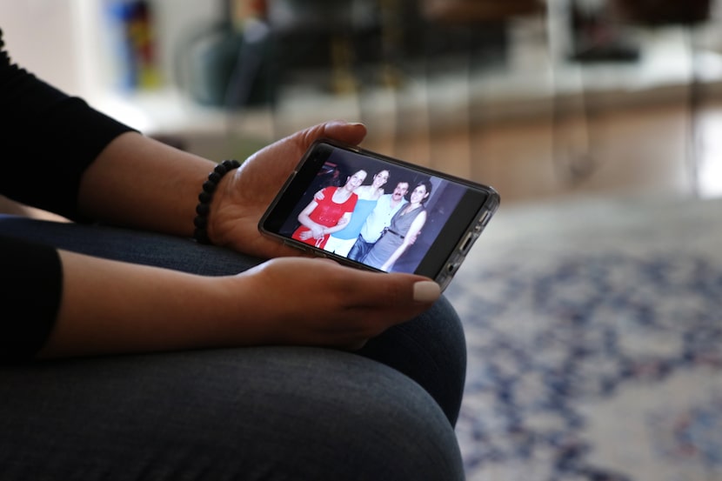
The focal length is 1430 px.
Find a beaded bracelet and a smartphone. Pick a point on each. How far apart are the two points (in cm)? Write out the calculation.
Beaded bracelet: at (209, 197), depth ≈ 100.9 cm
Smartphone: at (378, 212), depth ≈ 96.4 cm
Offset across the image ≈ 12.0 cm
Depth offset = 100.9 - 96.4 = 4.5 cm
Total distance = √(offset across the image² + depth offset²) = √(12.0² + 4.5²) = 12.8 cm
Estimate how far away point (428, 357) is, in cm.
95.5
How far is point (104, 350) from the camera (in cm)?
83.1
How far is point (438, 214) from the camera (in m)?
0.94
